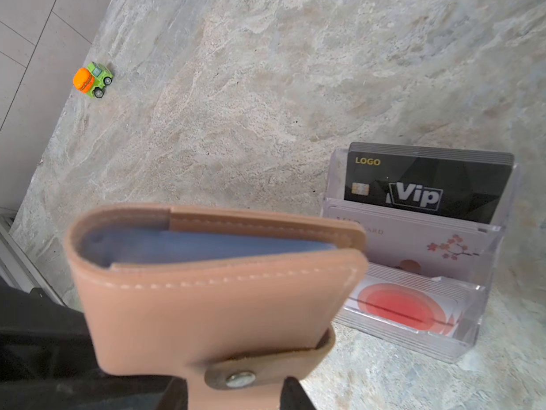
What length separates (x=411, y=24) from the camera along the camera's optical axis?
298 millimetres

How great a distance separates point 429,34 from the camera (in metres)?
0.290

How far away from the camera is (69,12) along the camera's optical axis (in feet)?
1.626

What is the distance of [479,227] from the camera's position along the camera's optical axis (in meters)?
0.194

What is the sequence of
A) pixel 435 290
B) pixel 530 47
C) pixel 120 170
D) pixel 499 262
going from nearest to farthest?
pixel 435 290, pixel 499 262, pixel 530 47, pixel 120 170

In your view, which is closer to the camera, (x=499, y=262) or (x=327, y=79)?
(x=499, y=262)

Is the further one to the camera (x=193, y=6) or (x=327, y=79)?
(x=193, y=6)

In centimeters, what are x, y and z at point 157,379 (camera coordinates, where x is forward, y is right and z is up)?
(10.7, -4.5, -6.3)

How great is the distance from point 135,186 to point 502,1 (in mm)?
402

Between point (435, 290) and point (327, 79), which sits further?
point (327, 79)

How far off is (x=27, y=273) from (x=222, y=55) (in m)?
0.432

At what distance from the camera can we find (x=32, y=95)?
492 millimetres

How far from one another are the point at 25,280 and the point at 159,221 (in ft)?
1.686

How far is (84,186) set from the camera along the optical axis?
0.421 metres

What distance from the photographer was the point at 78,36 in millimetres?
518

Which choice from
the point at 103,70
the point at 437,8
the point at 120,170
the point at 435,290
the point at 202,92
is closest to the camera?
the point at 435,290

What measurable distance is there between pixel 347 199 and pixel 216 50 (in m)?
0.262

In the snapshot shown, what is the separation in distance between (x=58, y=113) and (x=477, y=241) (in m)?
0.662

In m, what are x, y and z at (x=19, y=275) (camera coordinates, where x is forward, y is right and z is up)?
(0.429, -0.418, -0.108)

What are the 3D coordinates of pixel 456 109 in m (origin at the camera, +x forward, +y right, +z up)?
(0.269, 0.145, 0.071)

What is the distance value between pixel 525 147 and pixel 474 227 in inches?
3.86

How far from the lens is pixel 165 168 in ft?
1.214

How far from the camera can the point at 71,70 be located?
527mm
